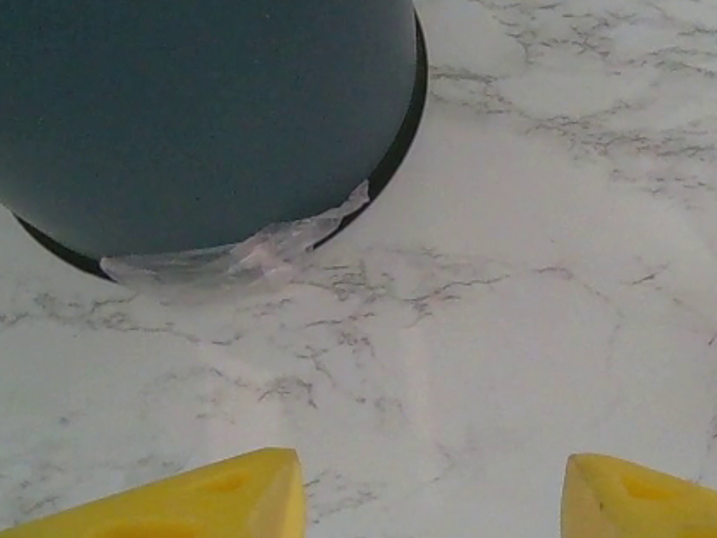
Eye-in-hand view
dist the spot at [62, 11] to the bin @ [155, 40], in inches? About 0.9 inches.
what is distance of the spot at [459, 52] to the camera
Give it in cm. Approximately 35.5 centimetres.
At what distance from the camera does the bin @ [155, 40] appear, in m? Its depth is about 0.178 metres.
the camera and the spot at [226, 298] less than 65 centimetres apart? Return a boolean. true
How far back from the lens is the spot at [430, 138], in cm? The spot at [430, 138] sits about 34.0 centimetres away.
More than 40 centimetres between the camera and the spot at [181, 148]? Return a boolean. false
